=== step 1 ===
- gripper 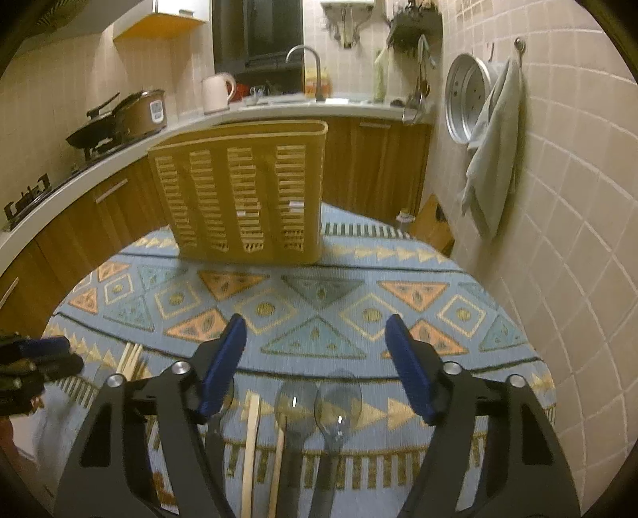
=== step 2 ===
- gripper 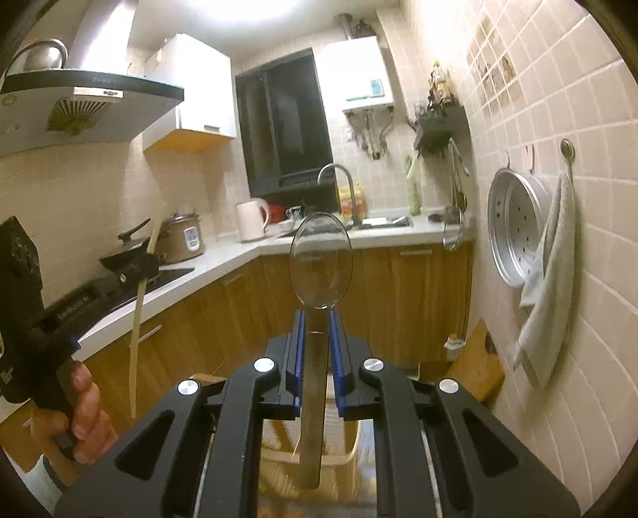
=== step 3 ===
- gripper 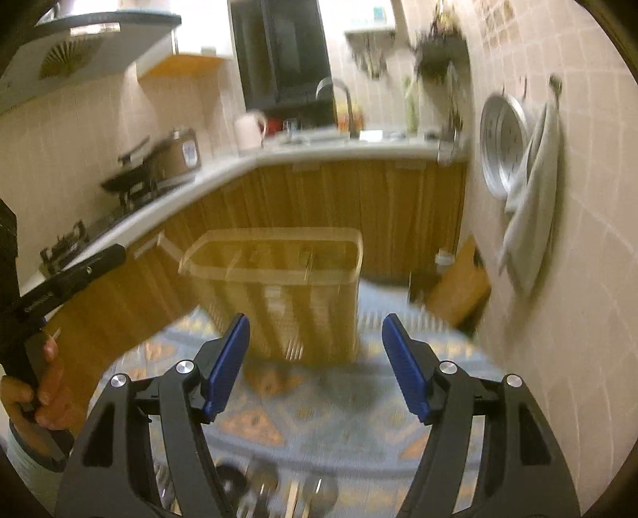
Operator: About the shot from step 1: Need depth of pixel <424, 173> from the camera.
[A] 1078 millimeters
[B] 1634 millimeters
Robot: [A]
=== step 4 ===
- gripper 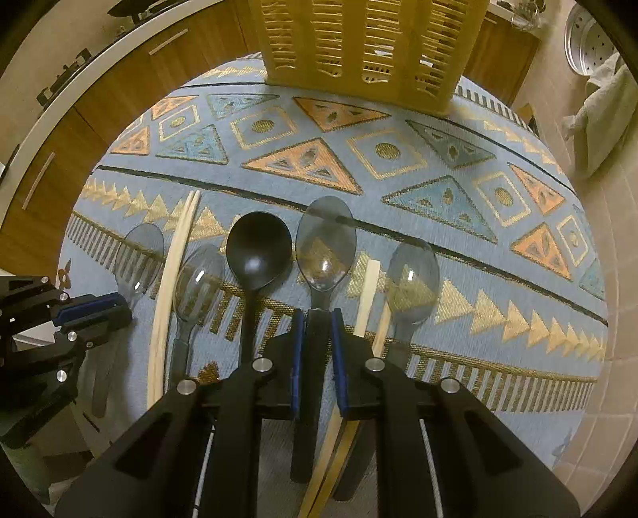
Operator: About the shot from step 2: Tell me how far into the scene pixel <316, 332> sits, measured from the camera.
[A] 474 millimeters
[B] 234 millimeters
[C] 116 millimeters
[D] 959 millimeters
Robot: [C]
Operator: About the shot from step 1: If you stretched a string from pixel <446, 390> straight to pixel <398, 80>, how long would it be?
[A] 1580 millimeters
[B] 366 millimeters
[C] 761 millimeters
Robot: [A]
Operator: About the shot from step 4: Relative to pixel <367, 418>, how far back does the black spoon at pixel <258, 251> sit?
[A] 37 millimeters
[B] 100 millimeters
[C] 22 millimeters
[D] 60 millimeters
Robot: [D]
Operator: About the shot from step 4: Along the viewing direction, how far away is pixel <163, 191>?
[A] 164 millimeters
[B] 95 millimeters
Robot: [A]
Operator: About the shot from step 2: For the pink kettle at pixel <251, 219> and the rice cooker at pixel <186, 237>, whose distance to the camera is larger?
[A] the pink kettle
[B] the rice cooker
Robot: [A]
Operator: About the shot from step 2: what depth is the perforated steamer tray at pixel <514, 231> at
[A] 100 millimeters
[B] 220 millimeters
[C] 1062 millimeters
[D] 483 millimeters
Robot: [D]
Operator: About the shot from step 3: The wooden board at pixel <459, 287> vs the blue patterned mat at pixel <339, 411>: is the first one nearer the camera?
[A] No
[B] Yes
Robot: [A]
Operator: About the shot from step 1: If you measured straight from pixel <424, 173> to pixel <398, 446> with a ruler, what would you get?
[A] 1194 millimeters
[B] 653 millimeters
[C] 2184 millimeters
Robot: [A]
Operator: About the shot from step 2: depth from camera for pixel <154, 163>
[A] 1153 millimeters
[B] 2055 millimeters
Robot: [A]
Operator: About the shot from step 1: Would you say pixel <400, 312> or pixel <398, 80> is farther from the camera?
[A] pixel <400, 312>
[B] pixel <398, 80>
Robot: [B]
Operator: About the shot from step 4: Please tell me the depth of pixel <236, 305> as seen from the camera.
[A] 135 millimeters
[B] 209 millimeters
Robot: [A]
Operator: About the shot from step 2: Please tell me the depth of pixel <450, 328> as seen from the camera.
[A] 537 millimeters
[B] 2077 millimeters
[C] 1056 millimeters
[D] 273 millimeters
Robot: [C]
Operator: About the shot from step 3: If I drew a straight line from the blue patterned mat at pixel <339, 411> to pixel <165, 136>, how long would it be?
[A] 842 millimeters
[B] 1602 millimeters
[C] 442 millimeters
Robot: [B]
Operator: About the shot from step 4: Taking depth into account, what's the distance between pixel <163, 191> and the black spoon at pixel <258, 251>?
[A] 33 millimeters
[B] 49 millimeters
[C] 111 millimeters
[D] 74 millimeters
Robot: [C]
